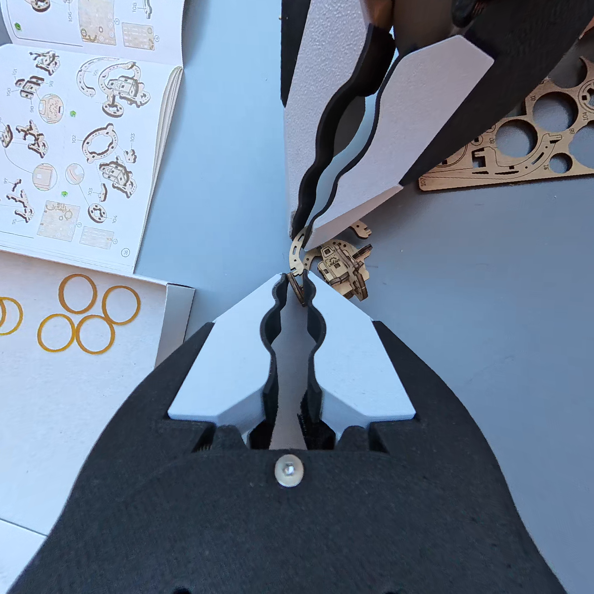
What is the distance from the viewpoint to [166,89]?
0.171 metres

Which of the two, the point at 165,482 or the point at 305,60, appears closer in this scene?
the point at 165,482

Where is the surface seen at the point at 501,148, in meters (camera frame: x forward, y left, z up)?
(0.161, -0.132, 0.096)

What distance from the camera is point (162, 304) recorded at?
172 millimetres

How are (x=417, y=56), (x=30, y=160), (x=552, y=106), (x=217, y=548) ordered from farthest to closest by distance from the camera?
(x=30, y=160)
(x=552, y=106)
(x=417, y=56)
(x=217, y=548)

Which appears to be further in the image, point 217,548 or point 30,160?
point 30,160

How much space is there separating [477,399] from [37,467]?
0.295 metres

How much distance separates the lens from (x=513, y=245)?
0.514 ft

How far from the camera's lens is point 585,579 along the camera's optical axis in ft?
0.466

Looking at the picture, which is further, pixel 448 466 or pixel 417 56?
pixel 417 56

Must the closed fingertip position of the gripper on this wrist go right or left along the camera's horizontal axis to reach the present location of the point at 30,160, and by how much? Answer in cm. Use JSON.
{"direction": "left", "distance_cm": 19.4}

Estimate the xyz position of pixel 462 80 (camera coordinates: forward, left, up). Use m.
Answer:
(0.078, -0.052, 0.068)

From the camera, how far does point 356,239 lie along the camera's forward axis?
164 millimetres

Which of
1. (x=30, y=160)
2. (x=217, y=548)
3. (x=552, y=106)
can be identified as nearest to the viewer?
(x=217, y=548)

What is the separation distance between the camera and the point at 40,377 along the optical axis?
0.176 metres

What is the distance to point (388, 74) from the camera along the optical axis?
86 mm

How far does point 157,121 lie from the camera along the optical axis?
17.0 centimetres

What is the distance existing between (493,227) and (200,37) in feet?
0.805

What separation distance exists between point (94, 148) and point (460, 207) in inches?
10.03

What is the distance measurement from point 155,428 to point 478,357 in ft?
0.572

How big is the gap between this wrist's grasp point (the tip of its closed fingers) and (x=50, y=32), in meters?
0.260

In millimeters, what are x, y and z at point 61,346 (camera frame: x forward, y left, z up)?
(176, 167, -35)

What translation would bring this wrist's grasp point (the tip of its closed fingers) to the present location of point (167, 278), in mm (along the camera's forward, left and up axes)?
(21, 90, -2)

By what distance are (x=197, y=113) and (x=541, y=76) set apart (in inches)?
7.50

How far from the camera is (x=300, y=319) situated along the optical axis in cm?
16.5

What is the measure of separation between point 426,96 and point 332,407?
0.105 meters

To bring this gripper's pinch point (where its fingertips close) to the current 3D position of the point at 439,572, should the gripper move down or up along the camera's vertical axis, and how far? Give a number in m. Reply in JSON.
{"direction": "down", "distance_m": 0.057}
